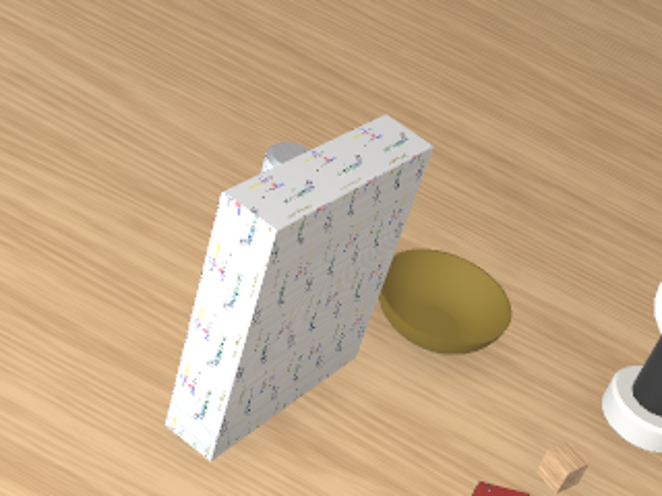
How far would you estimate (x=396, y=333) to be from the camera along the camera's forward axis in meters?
1.252

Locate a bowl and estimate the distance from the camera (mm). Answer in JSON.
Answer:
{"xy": [443, 302], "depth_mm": 1303}

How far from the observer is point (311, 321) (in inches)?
41.59

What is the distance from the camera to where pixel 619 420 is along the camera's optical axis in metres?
1.205

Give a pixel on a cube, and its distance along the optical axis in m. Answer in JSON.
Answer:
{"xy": [561, 468], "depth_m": 1.114}

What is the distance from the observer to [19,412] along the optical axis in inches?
41.42

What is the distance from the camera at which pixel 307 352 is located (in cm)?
109.1

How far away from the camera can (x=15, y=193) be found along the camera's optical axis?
4.181 ft

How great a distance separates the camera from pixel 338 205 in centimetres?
96.1

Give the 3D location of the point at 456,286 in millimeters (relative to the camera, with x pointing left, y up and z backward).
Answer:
(-137, -42, -1308)

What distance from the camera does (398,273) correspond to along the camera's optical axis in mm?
1288
